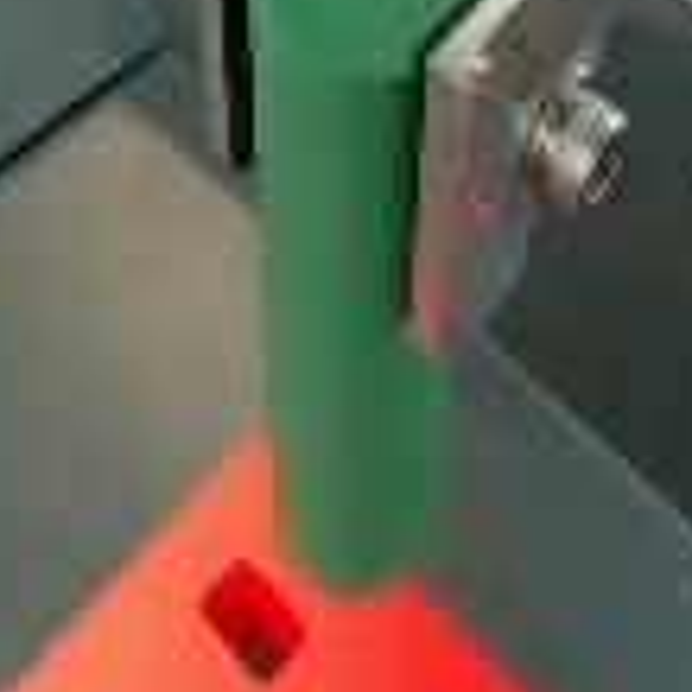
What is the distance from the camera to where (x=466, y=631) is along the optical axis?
414 mm

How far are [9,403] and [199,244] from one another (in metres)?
0.116

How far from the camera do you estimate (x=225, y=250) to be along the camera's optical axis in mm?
516

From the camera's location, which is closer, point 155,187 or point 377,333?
point 377,333

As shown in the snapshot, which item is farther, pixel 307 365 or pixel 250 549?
pixel 250 549

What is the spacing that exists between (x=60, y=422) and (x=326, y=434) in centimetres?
32.8

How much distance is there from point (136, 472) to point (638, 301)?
22.5cm

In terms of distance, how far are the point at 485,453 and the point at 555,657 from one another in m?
0.080

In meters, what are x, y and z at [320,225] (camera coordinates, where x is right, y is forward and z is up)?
(-0.003, 0.131, 0.012)

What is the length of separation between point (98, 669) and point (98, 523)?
9.5cm

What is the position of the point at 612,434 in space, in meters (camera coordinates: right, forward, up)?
(0.121, 0.455, -0.031)

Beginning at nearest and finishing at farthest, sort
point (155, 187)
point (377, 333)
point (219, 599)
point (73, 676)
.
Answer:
point (377, 333) → point (73, 676) → point (219, 599) → point (155, 187)

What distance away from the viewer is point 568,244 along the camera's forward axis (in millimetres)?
420

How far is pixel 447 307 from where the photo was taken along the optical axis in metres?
0.128

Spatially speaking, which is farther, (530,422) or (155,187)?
(155,187)

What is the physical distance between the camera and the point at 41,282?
50.0cm

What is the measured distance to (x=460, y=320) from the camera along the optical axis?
130mm

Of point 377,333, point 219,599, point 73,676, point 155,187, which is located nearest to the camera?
point 377,333

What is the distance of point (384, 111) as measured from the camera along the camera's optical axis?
4.71 inches

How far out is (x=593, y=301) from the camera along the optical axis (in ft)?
1.394

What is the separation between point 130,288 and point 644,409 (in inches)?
9.91

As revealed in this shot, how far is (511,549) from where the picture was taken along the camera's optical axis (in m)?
0.434

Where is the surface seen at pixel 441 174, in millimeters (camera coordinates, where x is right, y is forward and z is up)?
(11, 118, 15)
